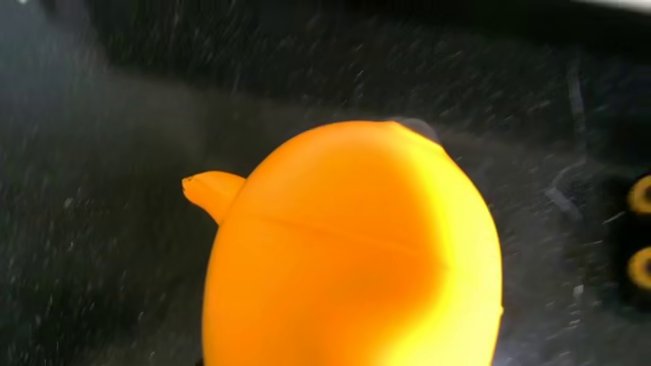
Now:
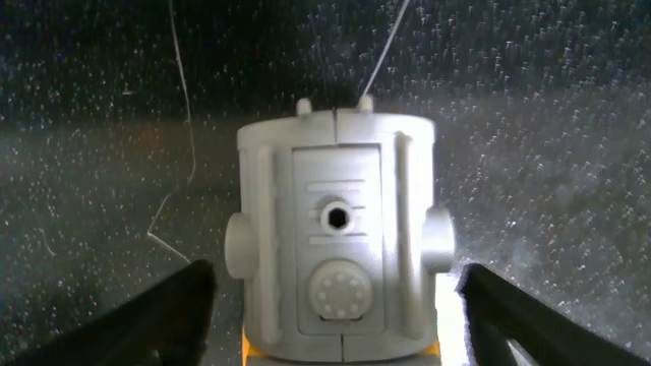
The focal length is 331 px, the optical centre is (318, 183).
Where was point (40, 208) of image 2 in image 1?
[486, 162]
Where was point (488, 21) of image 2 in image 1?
out of view
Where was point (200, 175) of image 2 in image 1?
[593, 167]
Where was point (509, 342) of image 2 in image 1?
on the gripper
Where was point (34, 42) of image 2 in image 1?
[493, 67]
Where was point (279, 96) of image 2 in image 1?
[645, 133]
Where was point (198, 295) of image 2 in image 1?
on the gripper
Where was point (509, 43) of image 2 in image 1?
out of view
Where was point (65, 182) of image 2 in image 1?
[504, 150]
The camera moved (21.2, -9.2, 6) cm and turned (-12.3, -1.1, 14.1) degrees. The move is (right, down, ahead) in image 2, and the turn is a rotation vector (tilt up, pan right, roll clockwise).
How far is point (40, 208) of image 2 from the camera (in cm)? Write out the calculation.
Same point in image 1: (486, 162)
Lens distortion: small
With the camera's turn undone = (486, 162) rotated by (12.3, 1.1, -14.1) degrees = (483, 44)
Parallax in x = 483 − 40 = 443 px
Pixels from centre = 483 − 318 = 165 px
Depth = (focal length × move right − pixels from centre × move ahead) / parallax = (331 × 21.2 − 165 × 6) / 443 = (7017.2 − 990) / 443 = 6027.2 / 443 = 13.6 cm
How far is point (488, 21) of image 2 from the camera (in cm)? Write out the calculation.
Same point in image 1: out of view, so can't triangulate
Depth by eye ≈ 12.9 cm
